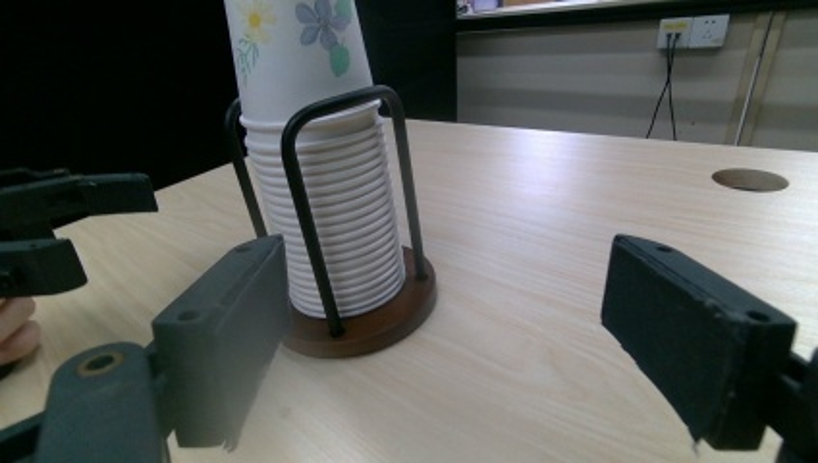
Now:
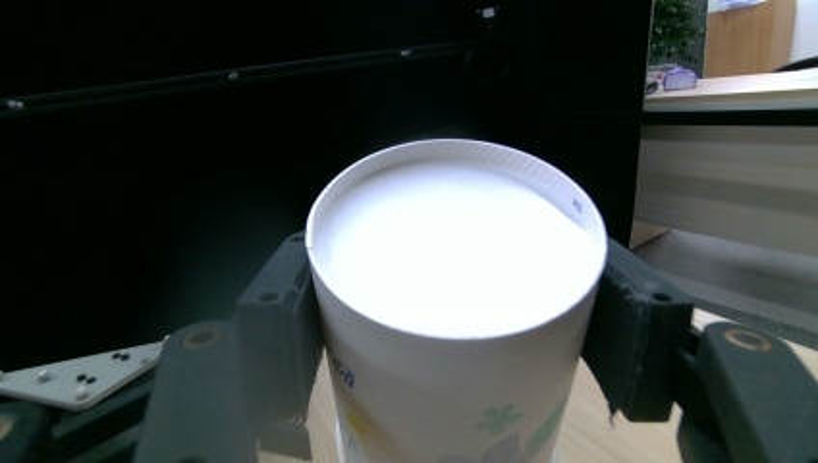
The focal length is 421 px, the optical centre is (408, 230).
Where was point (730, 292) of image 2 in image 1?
hidden
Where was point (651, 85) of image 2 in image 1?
[462, 8]
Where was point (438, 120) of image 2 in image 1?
hidden
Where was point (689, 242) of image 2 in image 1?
hidden
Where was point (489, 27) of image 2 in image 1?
out of view
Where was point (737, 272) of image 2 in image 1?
hidden
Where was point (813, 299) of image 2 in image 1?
hidden
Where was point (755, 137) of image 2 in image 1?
[543, 49]
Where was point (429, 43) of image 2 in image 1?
out of view
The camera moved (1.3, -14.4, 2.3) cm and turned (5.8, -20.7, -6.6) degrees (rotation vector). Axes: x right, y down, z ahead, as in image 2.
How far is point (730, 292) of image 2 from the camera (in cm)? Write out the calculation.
In image 1: hidden, so can't triangulate
Depth ≈ 150.6 cm
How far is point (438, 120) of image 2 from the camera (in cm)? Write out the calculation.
In image 1: hidden, so can't triangulate
Depth ≈ 136.0 cm
